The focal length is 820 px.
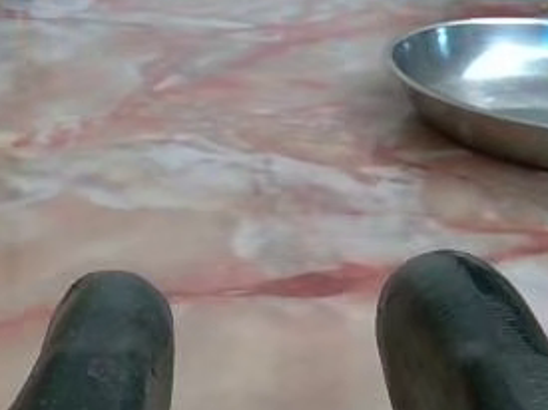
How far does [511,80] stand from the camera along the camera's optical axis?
49.3 cm

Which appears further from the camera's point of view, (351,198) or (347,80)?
(347,80)

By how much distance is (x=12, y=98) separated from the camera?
1.507 ft

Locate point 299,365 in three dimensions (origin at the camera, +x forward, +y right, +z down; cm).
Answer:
(24.5, 0.8, 4.9)

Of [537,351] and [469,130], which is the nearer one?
[537,351]

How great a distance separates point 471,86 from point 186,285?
26.0 centimetres

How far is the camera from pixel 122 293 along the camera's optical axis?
0.314ft

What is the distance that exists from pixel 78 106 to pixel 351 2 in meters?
0.326

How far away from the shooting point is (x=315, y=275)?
292 millimetres

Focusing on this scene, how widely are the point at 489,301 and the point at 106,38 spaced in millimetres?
526

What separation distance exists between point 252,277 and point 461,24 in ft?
0.892

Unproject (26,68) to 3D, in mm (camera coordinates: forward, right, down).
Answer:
(511, -157, -86)

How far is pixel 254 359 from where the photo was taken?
9.73 inches

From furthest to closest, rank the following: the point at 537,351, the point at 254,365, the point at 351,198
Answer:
the point at 351,198, the point at 254,365, the point at 537,351

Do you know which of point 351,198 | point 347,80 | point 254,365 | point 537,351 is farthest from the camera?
point 347,80

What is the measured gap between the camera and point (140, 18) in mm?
636

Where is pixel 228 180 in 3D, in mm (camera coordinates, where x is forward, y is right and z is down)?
(364, -21, -10)

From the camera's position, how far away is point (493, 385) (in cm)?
7.3

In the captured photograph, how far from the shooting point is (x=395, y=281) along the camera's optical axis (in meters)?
0.111

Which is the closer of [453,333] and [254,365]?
[453,333]

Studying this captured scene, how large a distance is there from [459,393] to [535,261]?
24.3 cm

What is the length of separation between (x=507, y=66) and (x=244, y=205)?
232 mm

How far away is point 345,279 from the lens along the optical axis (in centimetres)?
29.0
